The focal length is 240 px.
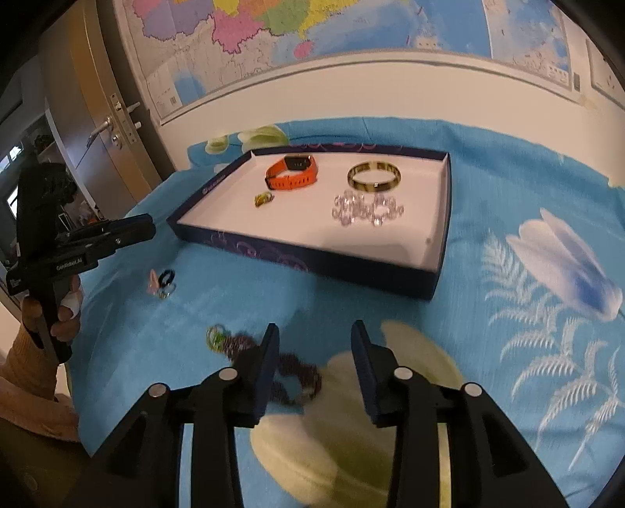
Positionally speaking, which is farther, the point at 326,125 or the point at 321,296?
the point at 326,125

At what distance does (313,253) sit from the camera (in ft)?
0.538

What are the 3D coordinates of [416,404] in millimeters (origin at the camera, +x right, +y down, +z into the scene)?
(31, 41, 60)

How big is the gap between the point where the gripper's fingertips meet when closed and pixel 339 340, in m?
0.023

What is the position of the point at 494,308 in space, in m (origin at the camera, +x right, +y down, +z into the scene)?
(0.123, 0.026, 0.129)

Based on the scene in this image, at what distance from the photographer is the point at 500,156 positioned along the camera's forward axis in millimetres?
228

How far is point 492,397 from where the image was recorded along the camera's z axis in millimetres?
93

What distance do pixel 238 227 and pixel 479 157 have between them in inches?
12.98

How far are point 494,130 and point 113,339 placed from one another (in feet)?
1.805

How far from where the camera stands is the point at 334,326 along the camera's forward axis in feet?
0.502

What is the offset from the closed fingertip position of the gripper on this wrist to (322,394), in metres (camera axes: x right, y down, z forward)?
(0.004, 0.034, -0.005)

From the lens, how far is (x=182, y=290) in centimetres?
21.0

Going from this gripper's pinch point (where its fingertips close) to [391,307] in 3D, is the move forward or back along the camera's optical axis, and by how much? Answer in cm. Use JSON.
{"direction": "forward", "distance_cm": 2.3}

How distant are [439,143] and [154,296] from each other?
1.330ft

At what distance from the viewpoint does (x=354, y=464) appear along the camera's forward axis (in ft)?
0.305

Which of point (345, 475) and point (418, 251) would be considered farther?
point (418, 251)

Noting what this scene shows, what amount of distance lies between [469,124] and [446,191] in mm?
168

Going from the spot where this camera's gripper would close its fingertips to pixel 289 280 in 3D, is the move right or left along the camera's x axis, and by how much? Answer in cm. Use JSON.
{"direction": "left", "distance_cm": 2.0}

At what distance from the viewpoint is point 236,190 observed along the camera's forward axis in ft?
1.036

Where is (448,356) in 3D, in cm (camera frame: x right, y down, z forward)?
(7.9, 5.1, 11.9)

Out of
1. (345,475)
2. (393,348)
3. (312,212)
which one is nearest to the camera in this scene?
(345,475)

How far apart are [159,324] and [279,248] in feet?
0.447

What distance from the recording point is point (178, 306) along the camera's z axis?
0.196 metres

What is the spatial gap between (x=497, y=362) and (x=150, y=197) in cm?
61.9

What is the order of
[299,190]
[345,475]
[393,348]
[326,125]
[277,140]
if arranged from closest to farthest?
[345,475]
[393,348]
[299,190]
[326,125]
[277,140]

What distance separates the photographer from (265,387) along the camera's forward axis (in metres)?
0.081
